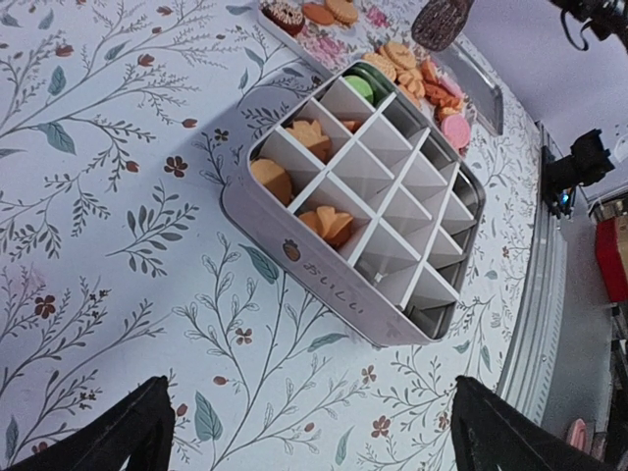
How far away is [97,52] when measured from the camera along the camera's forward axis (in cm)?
20.9

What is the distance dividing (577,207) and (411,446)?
74.1 centimetres

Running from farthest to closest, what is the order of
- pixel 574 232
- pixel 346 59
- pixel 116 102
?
pixel 574 232 > pixel 346 59 > pixel 116 102

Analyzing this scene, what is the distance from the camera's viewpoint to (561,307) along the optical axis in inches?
17.44

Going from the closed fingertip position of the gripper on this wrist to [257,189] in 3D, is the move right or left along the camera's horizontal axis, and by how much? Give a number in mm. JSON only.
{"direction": "left", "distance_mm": 30}

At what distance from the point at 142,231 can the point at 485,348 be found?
34.4 centimetres

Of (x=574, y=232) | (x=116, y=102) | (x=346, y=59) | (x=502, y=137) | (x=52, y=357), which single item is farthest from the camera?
(x=574, y=232)

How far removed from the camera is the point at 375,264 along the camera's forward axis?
0.24 meters

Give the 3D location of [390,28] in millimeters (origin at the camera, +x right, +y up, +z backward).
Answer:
(116, 297, -422)

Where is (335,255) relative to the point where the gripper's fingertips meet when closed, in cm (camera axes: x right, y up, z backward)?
(1.3, 3.8, -9.4)

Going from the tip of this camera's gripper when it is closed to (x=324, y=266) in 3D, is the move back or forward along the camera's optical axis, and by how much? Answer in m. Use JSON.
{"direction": "forward", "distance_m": 0.109}

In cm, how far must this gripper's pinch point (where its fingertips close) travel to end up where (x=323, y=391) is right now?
13.9

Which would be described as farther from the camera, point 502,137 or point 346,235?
point 502,137

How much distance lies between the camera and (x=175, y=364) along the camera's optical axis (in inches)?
7.06

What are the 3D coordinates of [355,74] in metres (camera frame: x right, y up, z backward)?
(0.041, 0.145, -0.285)

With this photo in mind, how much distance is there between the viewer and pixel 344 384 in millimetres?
227

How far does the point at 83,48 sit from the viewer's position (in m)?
0.20

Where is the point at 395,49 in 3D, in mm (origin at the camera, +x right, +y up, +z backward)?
(109, 232, -377)

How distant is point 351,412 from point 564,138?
878mm

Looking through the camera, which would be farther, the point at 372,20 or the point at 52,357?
the point at 372,20

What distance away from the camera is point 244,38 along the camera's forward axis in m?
0.29

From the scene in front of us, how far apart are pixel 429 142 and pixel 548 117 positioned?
2.118 feet

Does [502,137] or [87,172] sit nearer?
[87,172]

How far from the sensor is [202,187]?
0.732 ft

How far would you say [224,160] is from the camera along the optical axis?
9.35 inches

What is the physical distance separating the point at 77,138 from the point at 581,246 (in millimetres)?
873

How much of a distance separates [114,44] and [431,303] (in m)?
0.34
